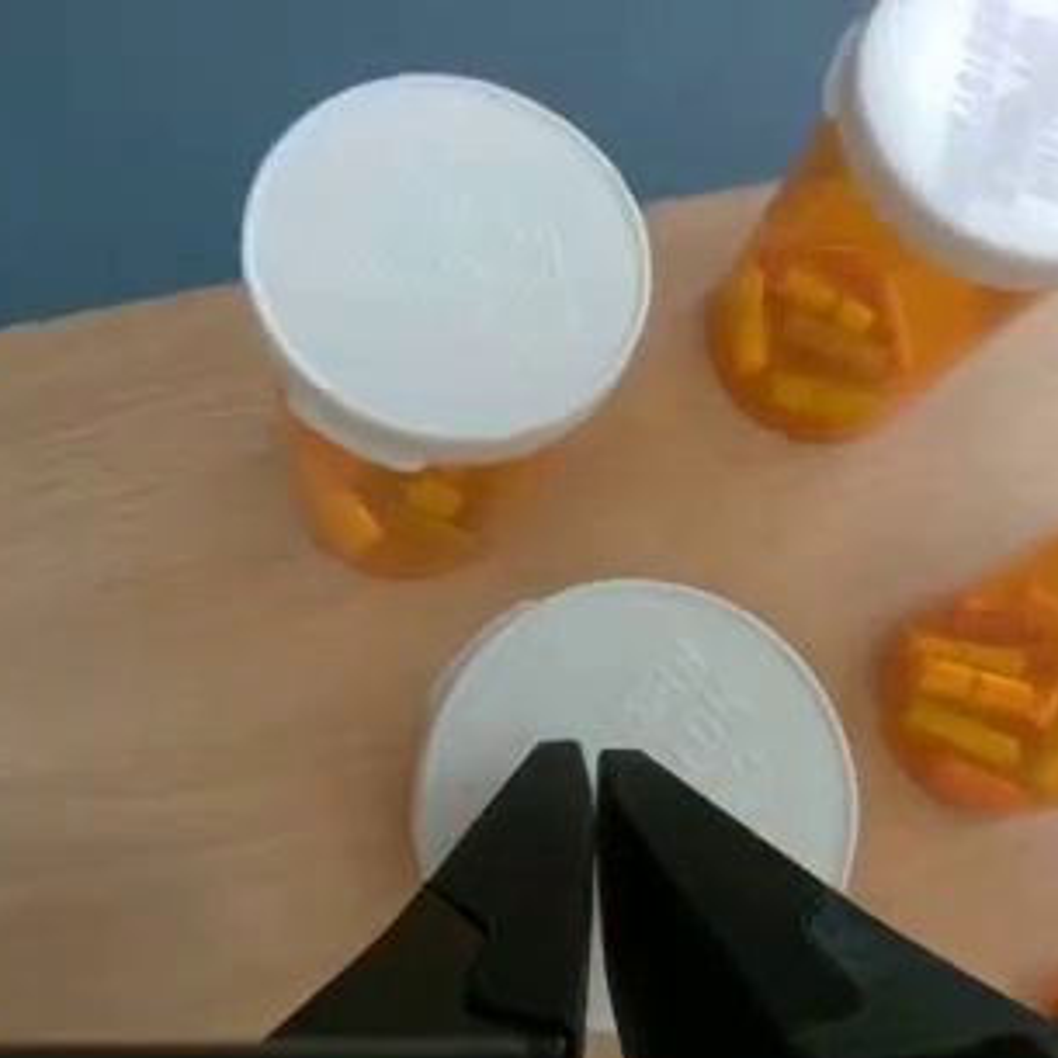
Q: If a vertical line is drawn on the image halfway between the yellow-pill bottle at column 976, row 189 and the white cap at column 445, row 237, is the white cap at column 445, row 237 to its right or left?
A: left
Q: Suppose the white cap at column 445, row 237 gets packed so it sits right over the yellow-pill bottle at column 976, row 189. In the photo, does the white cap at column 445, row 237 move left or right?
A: right
